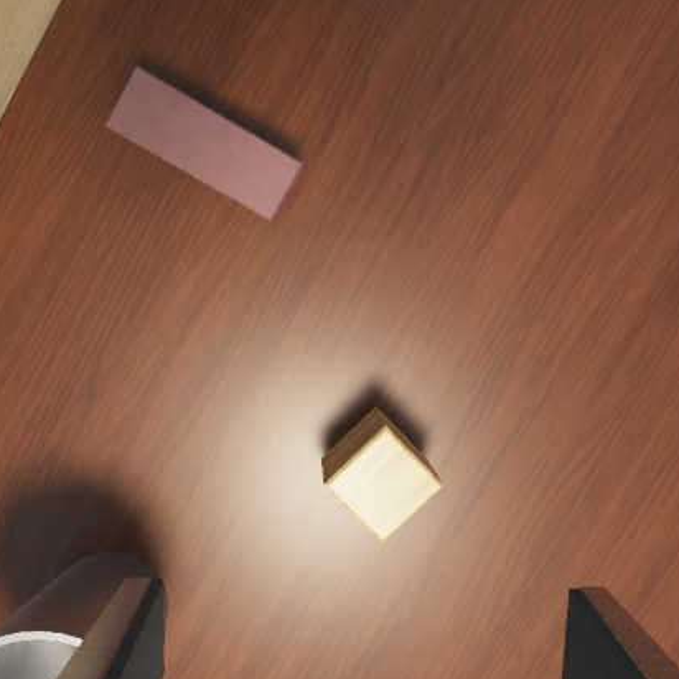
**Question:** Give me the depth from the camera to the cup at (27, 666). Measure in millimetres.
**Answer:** 268mm

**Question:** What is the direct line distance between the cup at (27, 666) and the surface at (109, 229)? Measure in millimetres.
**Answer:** 194mm

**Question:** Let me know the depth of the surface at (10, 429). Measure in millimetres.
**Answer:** 283mm

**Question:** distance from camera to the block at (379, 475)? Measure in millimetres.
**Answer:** 260mm

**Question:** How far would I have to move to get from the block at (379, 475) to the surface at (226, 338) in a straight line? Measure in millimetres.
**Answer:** 93mm

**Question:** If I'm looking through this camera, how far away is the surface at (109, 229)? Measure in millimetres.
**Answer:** 274mm

